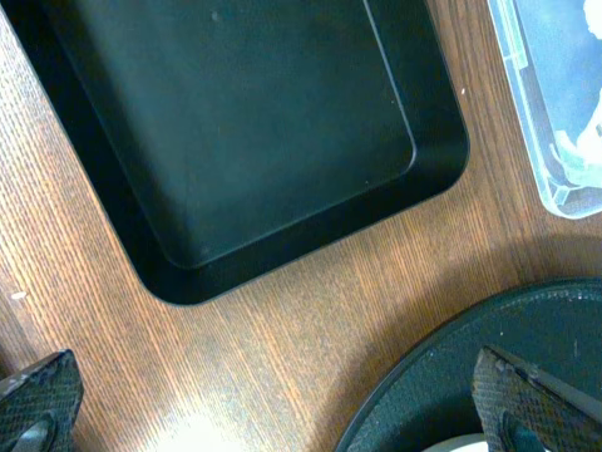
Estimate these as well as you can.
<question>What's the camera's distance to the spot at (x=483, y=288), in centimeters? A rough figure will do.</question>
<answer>Approximately 29 centimeters.</answer>
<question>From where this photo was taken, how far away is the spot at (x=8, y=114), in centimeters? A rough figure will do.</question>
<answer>Approximately 21 centimeters.</answer>
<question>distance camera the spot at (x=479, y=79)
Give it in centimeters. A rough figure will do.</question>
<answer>Approximately 27 centimeters.</answer>
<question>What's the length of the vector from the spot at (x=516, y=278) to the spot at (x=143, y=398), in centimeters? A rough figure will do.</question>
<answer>Approximately 26 centimeters.</answer>
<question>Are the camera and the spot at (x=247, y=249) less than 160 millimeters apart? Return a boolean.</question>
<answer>False</answer>
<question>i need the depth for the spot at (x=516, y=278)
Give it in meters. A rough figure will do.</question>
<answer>Approximately 0.29 meters.</answer>
